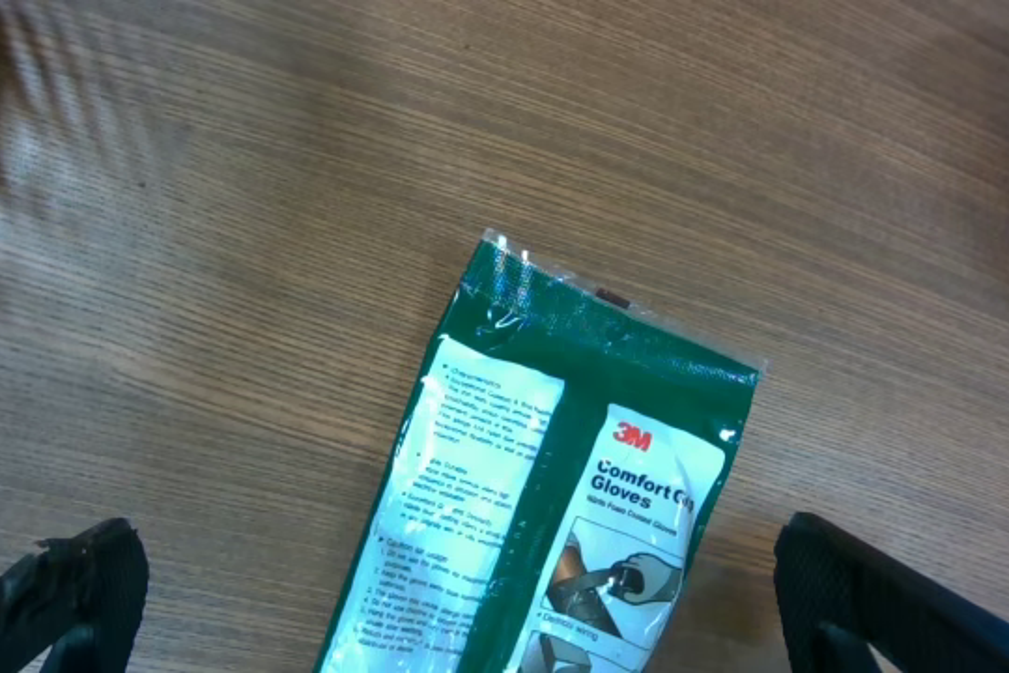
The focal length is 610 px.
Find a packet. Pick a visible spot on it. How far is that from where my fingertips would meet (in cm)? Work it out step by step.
Where the fingertips would meet: at (454, 552), depth ≈ 9.5 cm
Packet: at (565, 447), depth ≈ 23.6 cm
Forward = object depth − fingertip depth = 23.6 − 9.5 = 14.1 cm
Right of the fingertips ≈ 4.2 cm
Down from the fingertips ≈ 0.9 cm
Distance = √(forward² + right² + down²) = √(14.1² + 4.2² + 0.9²) = 14.7 cm
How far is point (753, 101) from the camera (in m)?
0.281
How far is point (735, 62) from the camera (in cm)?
28.0
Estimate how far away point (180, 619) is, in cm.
21.8
